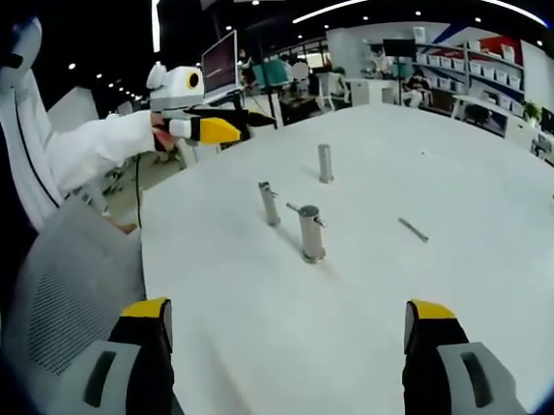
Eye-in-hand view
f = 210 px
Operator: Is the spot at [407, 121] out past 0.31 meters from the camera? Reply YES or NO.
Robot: YES
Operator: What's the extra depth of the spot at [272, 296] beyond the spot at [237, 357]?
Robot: Approx. 0.049 meters
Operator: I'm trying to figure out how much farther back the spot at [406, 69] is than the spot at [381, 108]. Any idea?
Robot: Approx. 1.846 meters
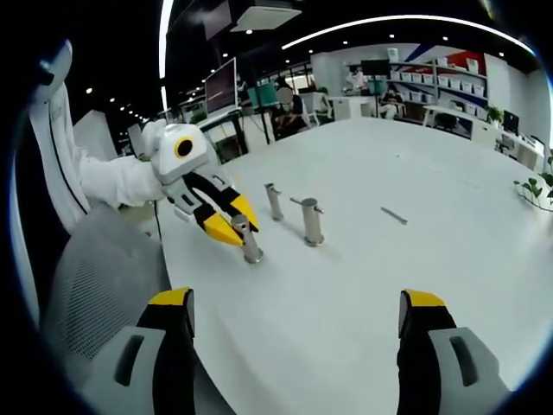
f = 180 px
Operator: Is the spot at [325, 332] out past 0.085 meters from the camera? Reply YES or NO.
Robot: YES
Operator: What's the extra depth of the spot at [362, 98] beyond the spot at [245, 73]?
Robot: Approx. 1.307 meters
